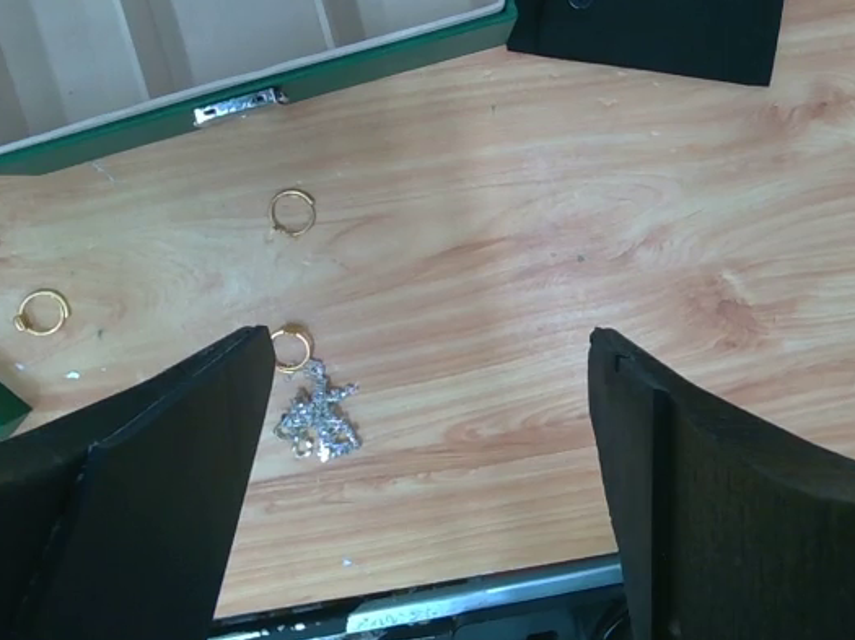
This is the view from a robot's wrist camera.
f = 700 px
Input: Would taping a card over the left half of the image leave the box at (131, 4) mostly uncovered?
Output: no
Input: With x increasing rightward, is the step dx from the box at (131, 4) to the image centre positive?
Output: yes
